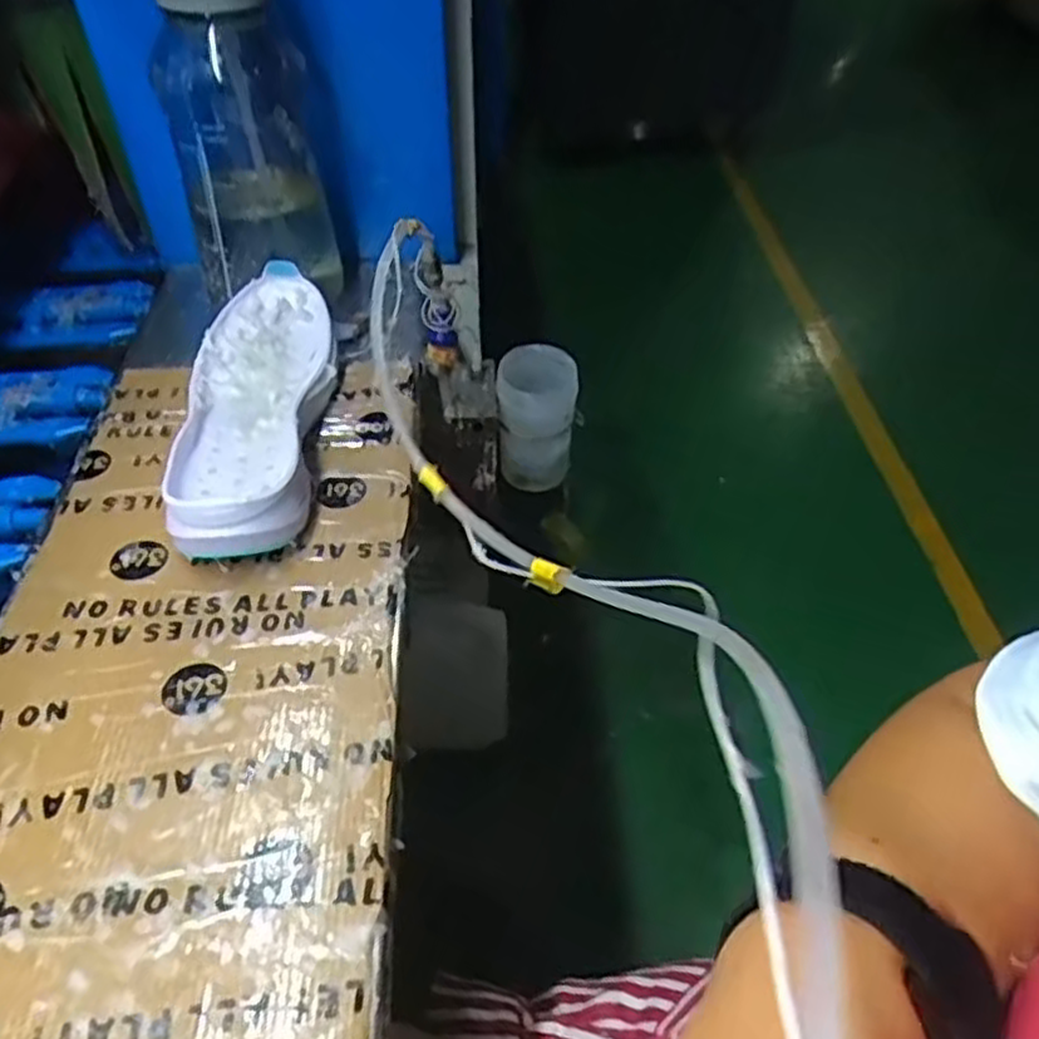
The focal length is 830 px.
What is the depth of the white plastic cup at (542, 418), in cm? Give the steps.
Edge pixels: (536, 343), (536, 492)
Physical size ≈ 14.2 cm
Size in the image = 492 - 343 = 149 px
Distance = focal length * physical size / size in the image = 830 * 14.2 / 149 = 79.1 cm
